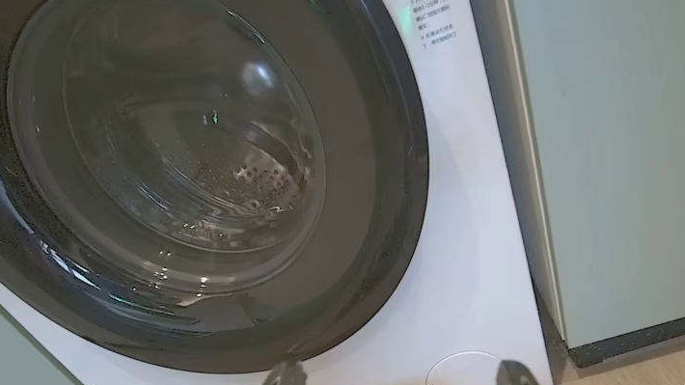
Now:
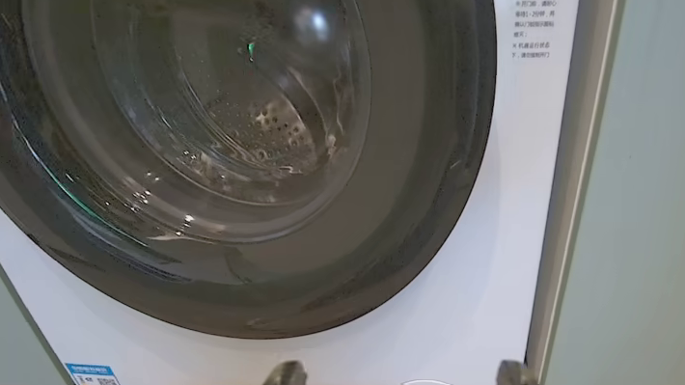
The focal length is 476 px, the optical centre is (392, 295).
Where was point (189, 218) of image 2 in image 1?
[204, 279]
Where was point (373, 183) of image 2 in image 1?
[344, 196]
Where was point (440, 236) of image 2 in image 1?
[416, 222]
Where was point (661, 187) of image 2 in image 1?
[602, 111]
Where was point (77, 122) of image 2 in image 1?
[91, 229]
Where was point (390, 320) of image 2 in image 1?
[405, 310]
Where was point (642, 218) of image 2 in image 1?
[595, 145]
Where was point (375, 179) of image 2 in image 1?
[345, 193]
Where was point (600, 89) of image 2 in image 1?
[511, 47]
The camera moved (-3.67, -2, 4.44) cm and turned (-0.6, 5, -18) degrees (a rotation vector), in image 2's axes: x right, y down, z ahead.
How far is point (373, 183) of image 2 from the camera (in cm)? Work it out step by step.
Same point in image 1: (344, 196)
Lens distortion: small
Corrected for the turn = (344, 196) rotated by (0.6, -5, 18) degrees = (336, 173)
Shift in x = 336 - 373 = -37 px
Pixels from centre = 336 - 392 = -56 px
Depth = (focal length · move right - pixels from centre · move ahead) / shift = (476 · (-3.67) - (-56) · 4.44) / (-37) = (-1746.92 - (-248.64)) / (-37) = -1498.28 / (-37) = 40.5 cm
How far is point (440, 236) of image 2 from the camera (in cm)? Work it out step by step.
Same point in image 1: (416, 222)
Lens distortion: small
Corrected for the turn = (416, 222) rotated by (0.6, -5, 18) degrees = (397, 222)
Shift in x = 397 - 440 = -43 px
Pixels from centre = 397 - 392 = 5 px
Depth = (focal length · move right - pixels from centre · move ahead) / shift = (476 · (-3.67) - 5 · 4.44) / (-43) = (-1746.92 - 22.2) / (-43) = -1769.12 / (-43) = 41.1 cm
